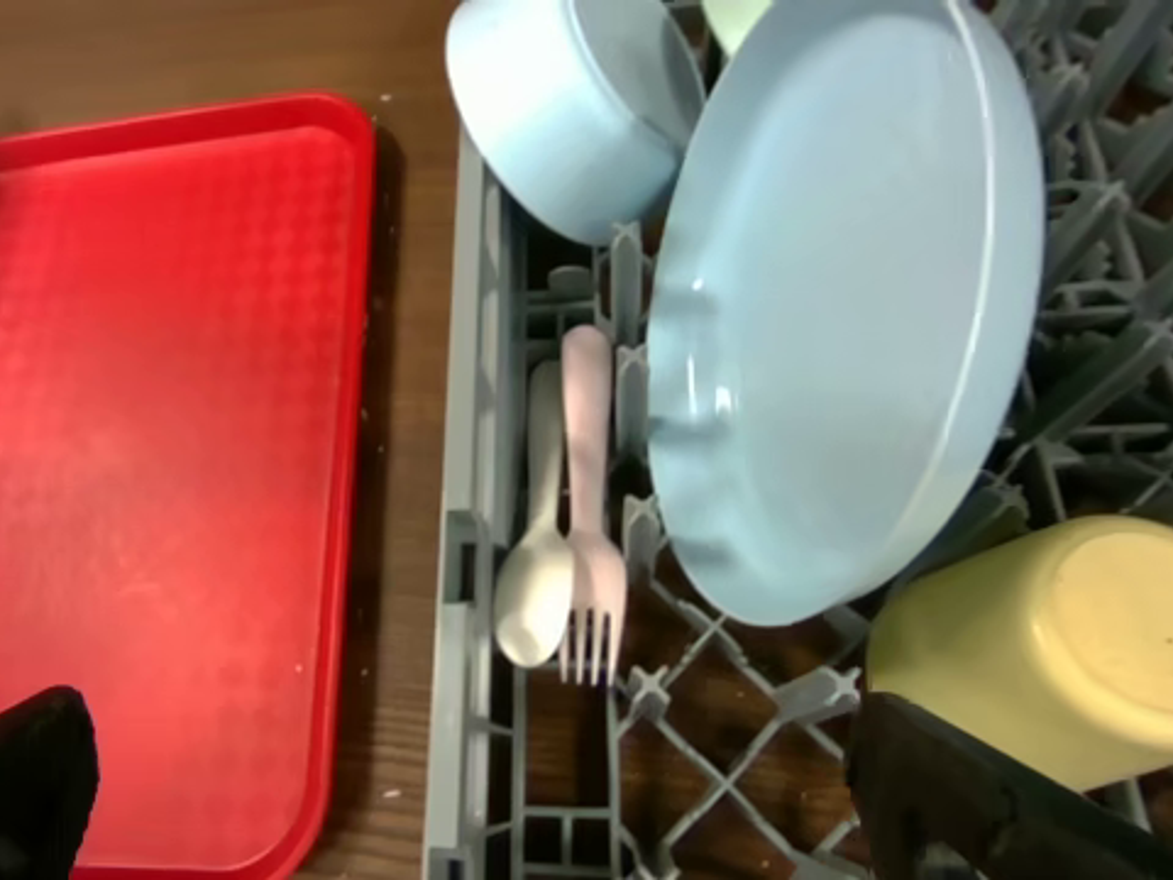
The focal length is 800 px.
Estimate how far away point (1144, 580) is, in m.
0.188
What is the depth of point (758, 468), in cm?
27.0
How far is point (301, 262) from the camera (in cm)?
41.8
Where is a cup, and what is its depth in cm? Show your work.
Position in the image: (1091, 649)
Edge pixels: (1029, 533), (1109, 784)
Span in the image = √((1109 - 1029)² + (784 - 533)²) = 263 px
Actual span ≈ 6.3 cm
Distance from the camera = focal length · actual span / span in the image = 800 · 6.3 / 263 = 19.2 cm
